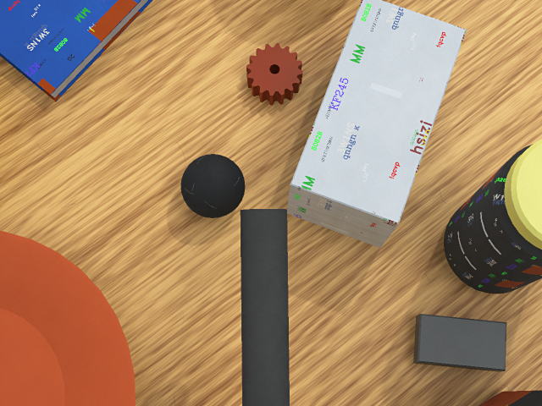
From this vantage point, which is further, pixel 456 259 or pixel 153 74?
pixel 153 74

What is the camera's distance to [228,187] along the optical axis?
1.580 feet

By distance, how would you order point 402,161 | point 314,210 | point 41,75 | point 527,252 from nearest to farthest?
point 527,252 < point 402,161 < point 314,210 < point 41,75

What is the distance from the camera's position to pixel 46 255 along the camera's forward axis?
1.604ft

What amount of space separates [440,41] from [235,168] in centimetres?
14.2

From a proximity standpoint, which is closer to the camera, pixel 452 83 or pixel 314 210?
pixel 314 210

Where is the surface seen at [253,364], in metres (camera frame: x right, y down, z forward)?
(-0.008, 0.073, 0.364)

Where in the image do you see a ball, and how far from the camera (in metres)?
(212, 186), 0.479 metres

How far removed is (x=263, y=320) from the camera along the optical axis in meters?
0.364

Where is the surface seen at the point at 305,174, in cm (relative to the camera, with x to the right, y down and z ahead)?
(1.9, -1.6, 44.7)

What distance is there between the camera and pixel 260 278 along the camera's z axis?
365mm

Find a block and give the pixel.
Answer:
[460,342]

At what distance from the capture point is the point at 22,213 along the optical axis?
1.686 ft

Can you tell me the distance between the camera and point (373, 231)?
475 mm

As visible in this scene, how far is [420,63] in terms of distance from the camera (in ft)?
1.520

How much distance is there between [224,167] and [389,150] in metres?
0.100

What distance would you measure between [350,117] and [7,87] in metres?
0.236

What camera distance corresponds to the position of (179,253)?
1.669ft

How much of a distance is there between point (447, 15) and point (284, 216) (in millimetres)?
250
